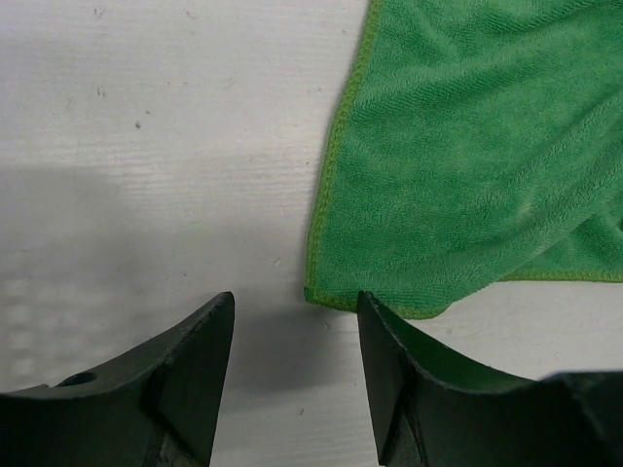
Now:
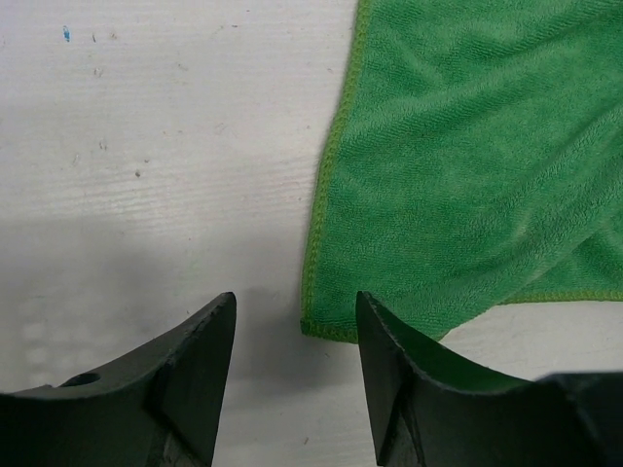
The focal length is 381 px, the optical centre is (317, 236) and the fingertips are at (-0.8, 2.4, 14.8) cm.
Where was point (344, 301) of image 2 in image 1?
[348, 271]
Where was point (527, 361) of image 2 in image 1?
[521, 338]
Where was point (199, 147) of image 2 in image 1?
[205, 101]
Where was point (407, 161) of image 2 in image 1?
[417, 132]
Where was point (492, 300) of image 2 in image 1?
[496, 274]
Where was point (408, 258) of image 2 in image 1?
[413, 229]
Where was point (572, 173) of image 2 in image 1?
[577, 153]
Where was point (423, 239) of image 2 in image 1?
[430, 211]
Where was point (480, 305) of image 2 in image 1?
[485, 278]
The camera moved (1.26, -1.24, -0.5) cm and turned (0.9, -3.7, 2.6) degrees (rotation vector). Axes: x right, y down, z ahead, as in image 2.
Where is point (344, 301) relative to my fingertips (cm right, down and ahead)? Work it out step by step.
Match in image 1: (348, 271)
Lens distortion: small
With the camera's turn undone = (348, 271) rotated by (-0.9, 3.7, -2.6) degrees = (375, 275)
Disparity in x = 375 - 344 = 31 px
Pixels from centre = 375 - 317 = 58 px
Depth = (focal length · move right - pixels from centre · move ahead) / disparity = (381 · 1.26 - 58 · (-0.5)) / 31 = (480.06 - (-29)) / 31 = 509.06 / 31 = 16.4 cm
Right of the camera = (x - centre x) · depth / focal length = (344 - 317) · 16.4 / 381 = 1.2 cm
Down from the camera = (y - centre y) · depth / focal length = (301 - 236) · 16.4 / 381 = 2.8 cm
Offset = (right, down, depth) - fingertips = (1.2, 2.8, 16.4) - (-0.8, 2.4, 14.8) = (2.0, 0.4, 1.6) cm
Between the fingers? maybe
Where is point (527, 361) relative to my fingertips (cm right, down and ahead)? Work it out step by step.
Match in image 1: (521, 338)
Lens distortion: small
With the camera's turn undone = (521, 338) rotated by (-0.9, 3.7, -2.6) degrees = (560, 338)
Disparity in x = 560 - 527 = 33 px
Pixels from centre = 560 - 317 = 243 px
Depth = (focal length · move right - pixels from centre · move ahead) / disparity = (381 · 1.26 - 243 · (-0.5)) / 33 = (480.06 - (-121.5)) / 33 = 601.56 / 33 = 18.2 cm
Right of the camera = (x - centre x) · depth / focal length = (527 - 317) · 18.2 / 381 = 10.0 cm
Down from the camera = (y - centre y) · depth / focal length = (361 - 236) · 18.2 / 381 = 6.0 cm
Offset = (right, down, depth) - fingertips = (10.0, 6.0, 18.2) - (-0.8, 2.4, 14.8) = (10.8, 3.6, 3.4) cm
Between the fingers? no
